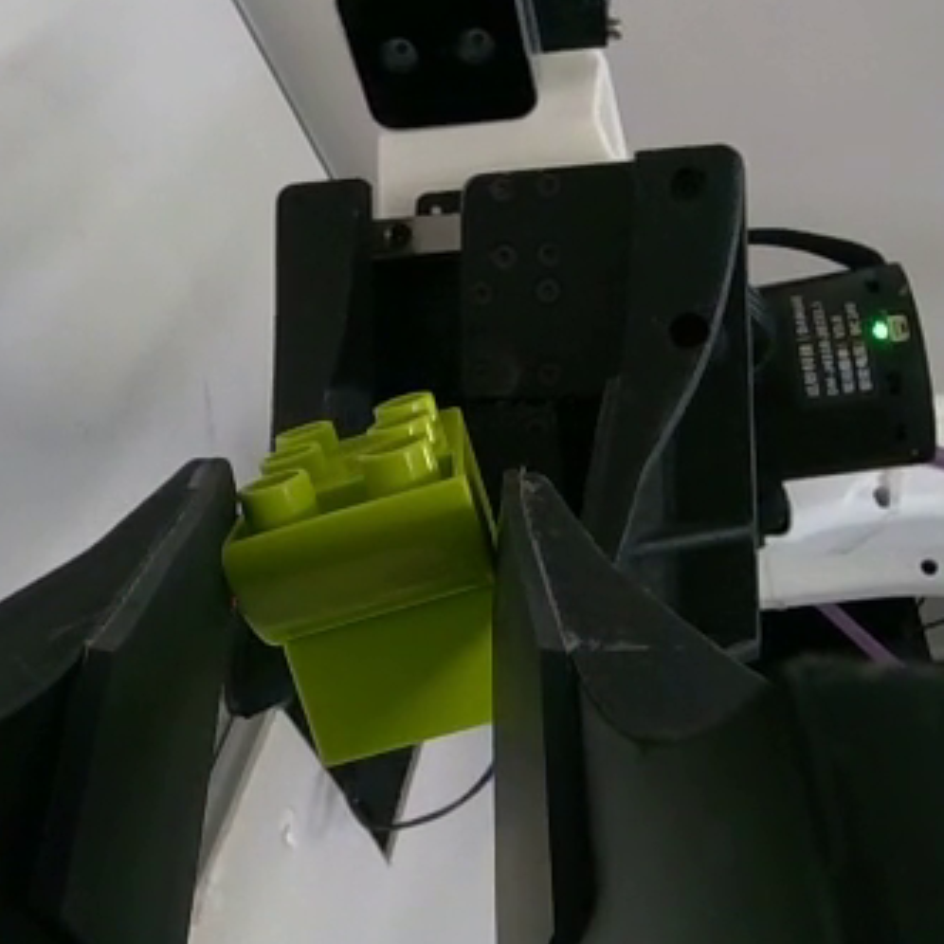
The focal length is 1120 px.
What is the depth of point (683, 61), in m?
0.68
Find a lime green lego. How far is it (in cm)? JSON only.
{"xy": [362, 572], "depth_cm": 13.3}
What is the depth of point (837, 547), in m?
0.43
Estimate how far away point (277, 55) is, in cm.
74.7
